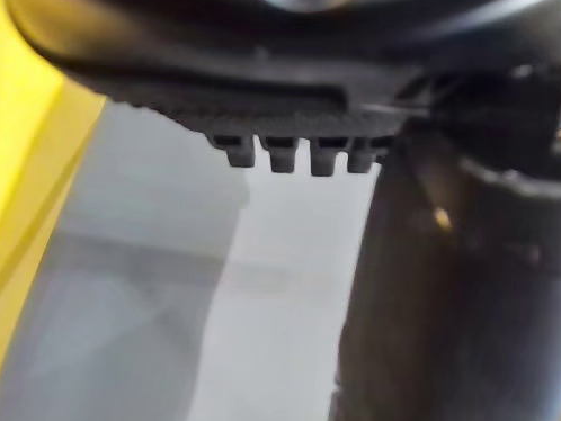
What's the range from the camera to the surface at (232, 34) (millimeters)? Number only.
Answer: 46
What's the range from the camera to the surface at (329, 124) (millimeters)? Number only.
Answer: 72
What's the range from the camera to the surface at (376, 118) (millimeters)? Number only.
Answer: 65
